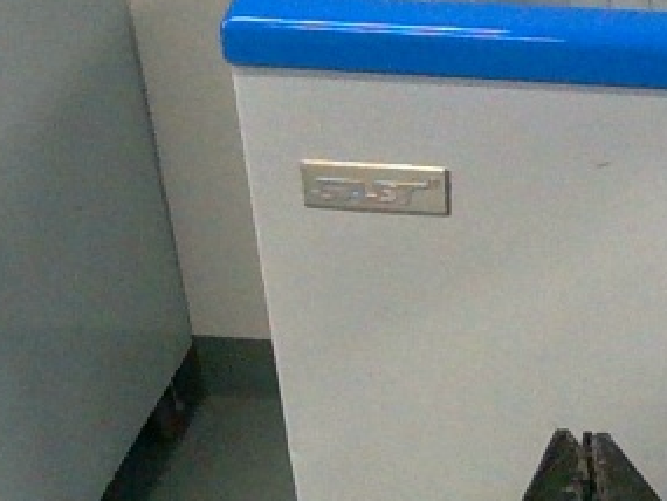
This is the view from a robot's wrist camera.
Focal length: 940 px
Tell me which of point 375,160 and point 328,483 is more distant from the lens.

Point 328,483, I'd say.

Which is the more distant of point 342,97 and point 406,366?

Point 406,366, it's more distant.

What's the distance from my viewpoint to point 445,218?

It's roughly 16.7 in from the lens.

Which of point 576,453 or point 291,204 is the shorter distance from the camera?

Point 576,453 sits closer.

Say how far point 576,453 is from point 291,204.

That's roughly 14.1 in.

